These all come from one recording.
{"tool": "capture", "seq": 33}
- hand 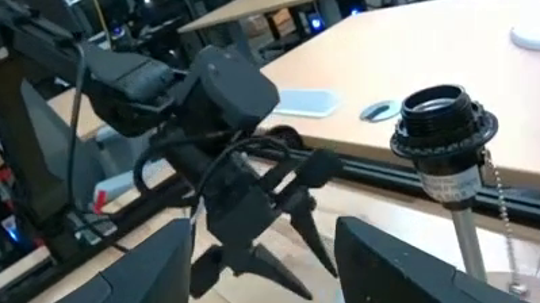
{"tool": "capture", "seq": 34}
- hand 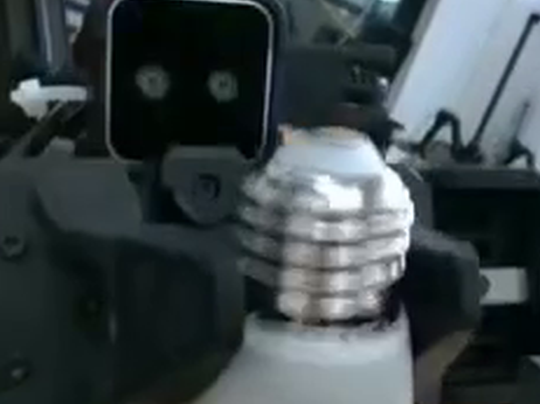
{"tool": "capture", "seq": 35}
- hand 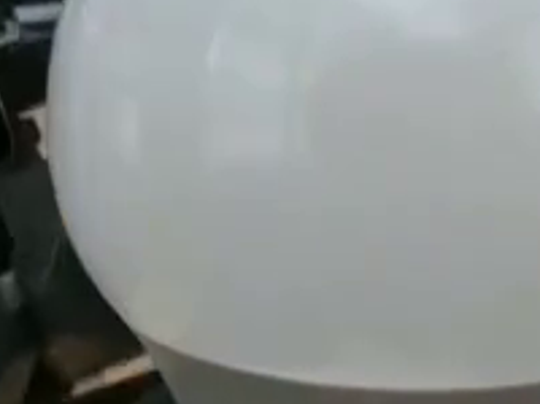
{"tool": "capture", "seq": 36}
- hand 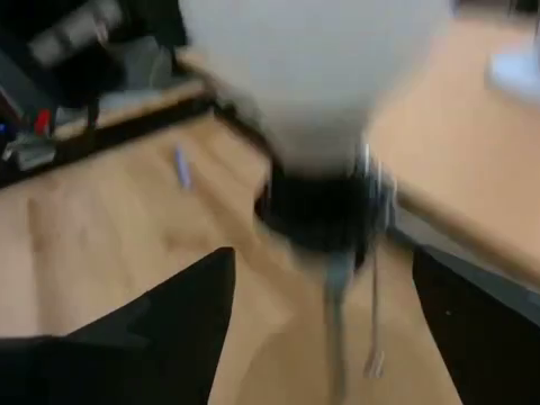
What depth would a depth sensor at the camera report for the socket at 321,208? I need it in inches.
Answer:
6.4 inches.
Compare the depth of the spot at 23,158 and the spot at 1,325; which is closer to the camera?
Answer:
The spot at 1,325.
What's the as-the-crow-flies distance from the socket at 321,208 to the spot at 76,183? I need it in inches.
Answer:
20.8 inches.
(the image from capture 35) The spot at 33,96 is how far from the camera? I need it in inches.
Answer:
11.1 inches.
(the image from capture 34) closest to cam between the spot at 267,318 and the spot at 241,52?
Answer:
The spot at 267,318.
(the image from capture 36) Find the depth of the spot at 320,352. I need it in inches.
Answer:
11.9 inches.
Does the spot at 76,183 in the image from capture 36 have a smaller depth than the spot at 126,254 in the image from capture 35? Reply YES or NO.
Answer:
NO.
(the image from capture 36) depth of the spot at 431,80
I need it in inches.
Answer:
27.0 inches.
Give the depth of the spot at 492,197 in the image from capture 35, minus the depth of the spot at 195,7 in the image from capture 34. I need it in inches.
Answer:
-5.7 inches.
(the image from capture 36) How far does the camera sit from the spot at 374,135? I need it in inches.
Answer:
22.1 inches.
